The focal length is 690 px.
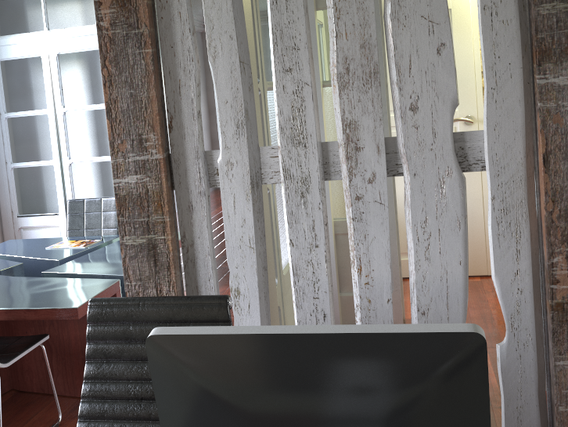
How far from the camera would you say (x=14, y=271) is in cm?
423

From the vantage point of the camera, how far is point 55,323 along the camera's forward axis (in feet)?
12.5

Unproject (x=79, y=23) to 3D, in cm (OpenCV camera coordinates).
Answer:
(-178, -164, 584)

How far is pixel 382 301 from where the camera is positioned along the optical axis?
2.15 metres

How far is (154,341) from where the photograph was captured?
1032 mm

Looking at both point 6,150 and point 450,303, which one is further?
point 6,150

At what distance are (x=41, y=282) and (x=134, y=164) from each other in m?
1.87

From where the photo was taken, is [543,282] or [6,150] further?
[6,150]

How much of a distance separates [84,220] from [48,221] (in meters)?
0.87

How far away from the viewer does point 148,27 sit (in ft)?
6.82

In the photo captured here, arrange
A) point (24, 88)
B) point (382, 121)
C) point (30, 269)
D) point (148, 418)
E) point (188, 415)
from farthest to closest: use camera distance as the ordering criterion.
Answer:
point (24, 88), point (30, 269), point (382, 121), point (148, 418), point (188, 415)

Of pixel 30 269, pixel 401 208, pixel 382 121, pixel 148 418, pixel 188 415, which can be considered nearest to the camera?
pixel 188 415

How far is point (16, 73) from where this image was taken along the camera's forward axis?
6028 millimetres

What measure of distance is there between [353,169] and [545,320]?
70 cm

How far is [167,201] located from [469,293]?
351 centimetres

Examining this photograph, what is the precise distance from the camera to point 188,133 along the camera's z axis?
2158 millimetres

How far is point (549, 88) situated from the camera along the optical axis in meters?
1.91

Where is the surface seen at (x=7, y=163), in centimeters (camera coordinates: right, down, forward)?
(-237, -43, 581)

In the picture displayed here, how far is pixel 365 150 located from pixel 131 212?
77cm

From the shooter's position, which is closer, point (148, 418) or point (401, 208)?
point (148, 418)

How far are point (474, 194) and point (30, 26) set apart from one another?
4031mm

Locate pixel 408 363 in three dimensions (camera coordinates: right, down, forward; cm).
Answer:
(17, 20, 97)

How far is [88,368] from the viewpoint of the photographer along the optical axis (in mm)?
1966
